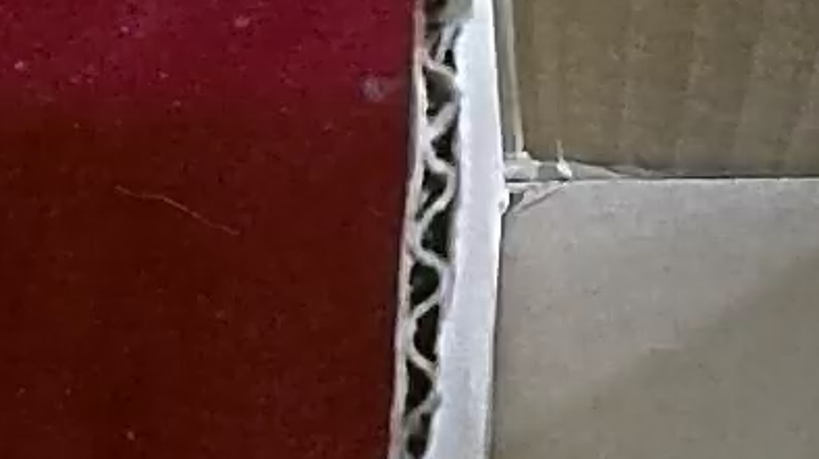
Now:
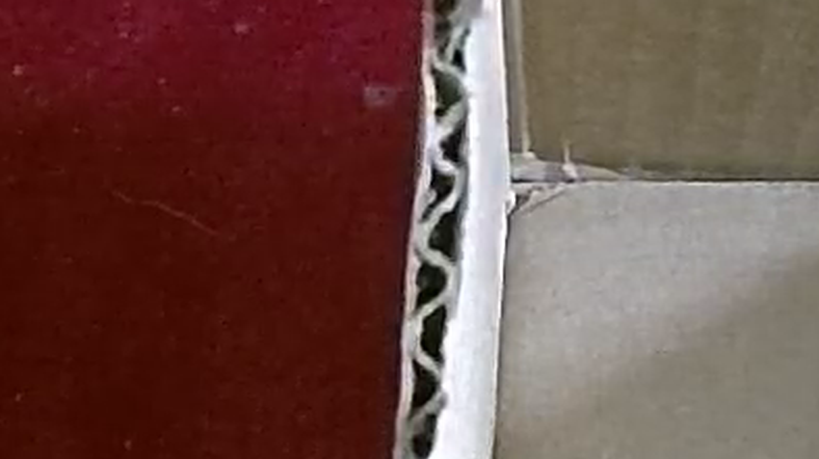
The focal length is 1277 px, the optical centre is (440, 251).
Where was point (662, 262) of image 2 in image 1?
[660, 256]
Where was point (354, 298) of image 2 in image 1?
[353, 292]
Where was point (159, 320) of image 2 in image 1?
[159, 316]
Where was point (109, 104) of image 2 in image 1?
[109, 101]
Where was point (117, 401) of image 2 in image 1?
[118, 396]
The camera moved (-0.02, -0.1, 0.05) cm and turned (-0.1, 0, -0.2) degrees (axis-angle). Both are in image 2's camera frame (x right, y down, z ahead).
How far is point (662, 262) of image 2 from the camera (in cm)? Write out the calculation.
In image 1: (660, 256)
Lens distortion: small
Without the rotation = (660, 256) rotated by (0.1, 0, 0.2) degrees = (660, 255)
Shift in y = 255 − 262 = -7 px, too small to triangulate
Depth by eye ≈ 14.2 cm
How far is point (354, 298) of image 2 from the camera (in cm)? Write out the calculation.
In image 1: (353, 292)
Lens distortion: small
Without the rotation = (353, 292) rotated by (0.1, 0, 0.2) degrees = (353, 289)
Shift in y = 289 − 298 = -9 px, too small to triangulate
Depth by eye ≈ 14.5 cm
